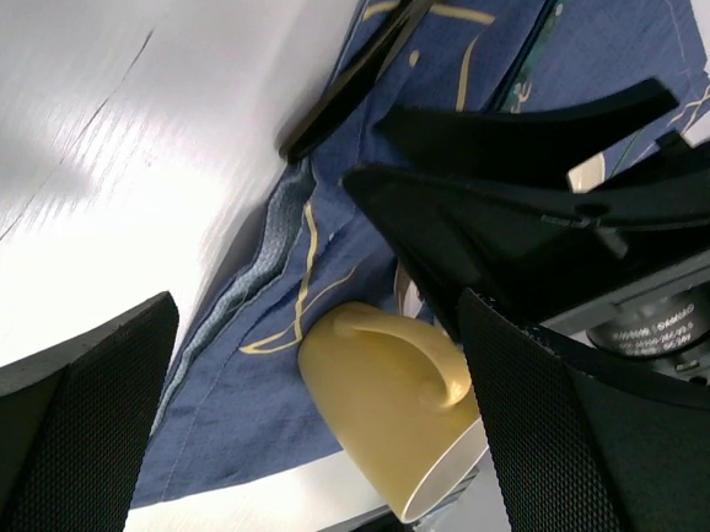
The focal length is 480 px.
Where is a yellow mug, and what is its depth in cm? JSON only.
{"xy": [386, 377], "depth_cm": 24.7}
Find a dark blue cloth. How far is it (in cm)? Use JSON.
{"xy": [238, 420], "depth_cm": 27.5}
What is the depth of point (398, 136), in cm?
22.6
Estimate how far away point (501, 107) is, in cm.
27.3
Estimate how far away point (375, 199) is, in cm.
17.6
